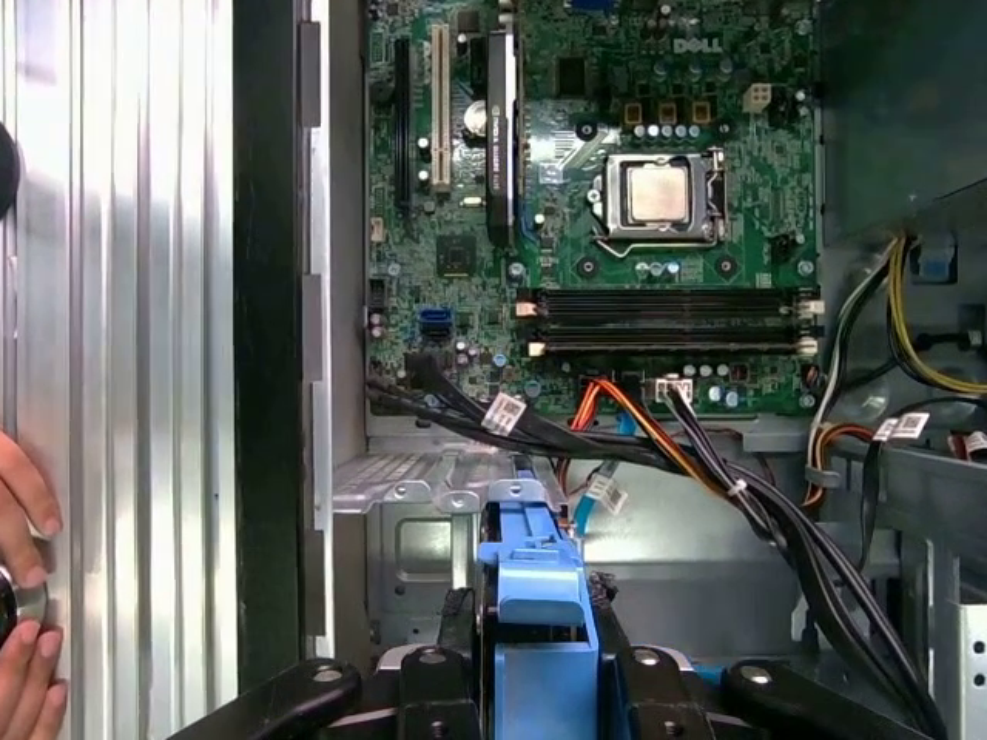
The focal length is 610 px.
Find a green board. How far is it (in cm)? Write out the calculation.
Location: (714, 47)
Endpoints: (370, 208), (815, 208)
Size in pixels = 815 - 370 = 445 px
Real size ≈ 24.2 cm
Depth = focal length × real size / size in pixels = 610 × 24.2 / 445 = 33.2 cm
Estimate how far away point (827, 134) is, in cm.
33.4
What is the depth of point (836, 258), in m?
0.339
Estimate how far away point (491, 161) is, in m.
0.264
